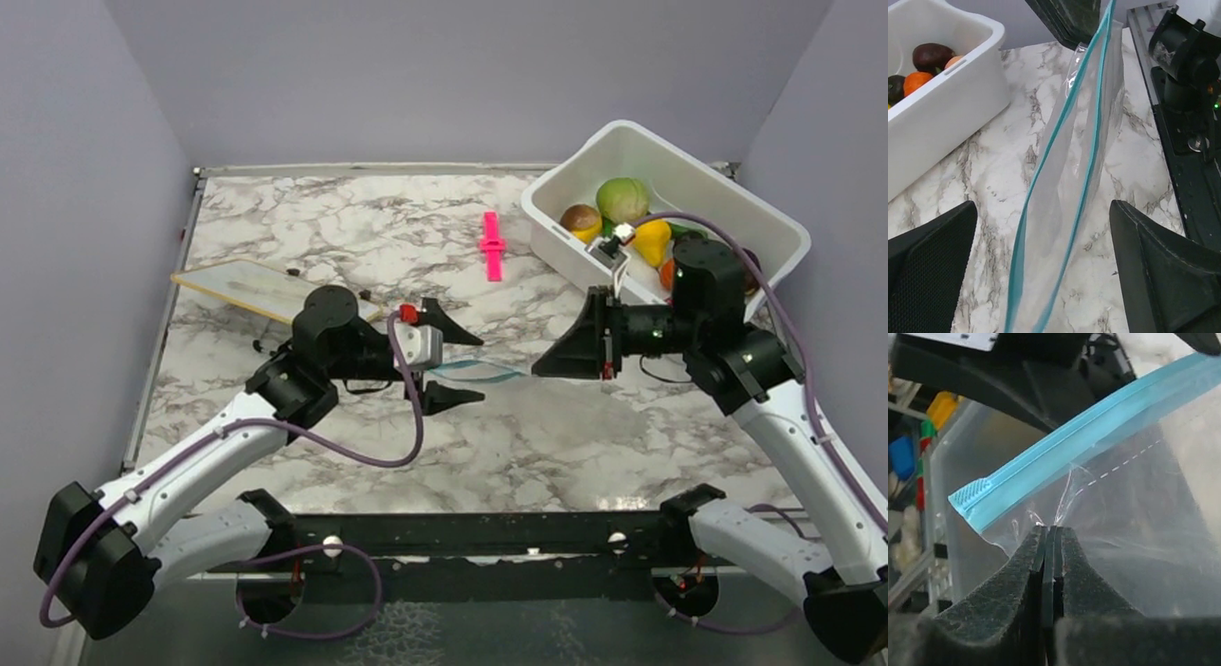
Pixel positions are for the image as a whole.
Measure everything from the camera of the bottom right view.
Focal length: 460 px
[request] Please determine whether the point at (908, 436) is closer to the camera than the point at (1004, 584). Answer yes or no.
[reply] no
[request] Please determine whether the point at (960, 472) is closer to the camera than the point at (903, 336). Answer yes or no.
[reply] no
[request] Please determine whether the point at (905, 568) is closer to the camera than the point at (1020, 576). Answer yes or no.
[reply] no
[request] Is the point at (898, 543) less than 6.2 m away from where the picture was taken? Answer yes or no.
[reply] yes
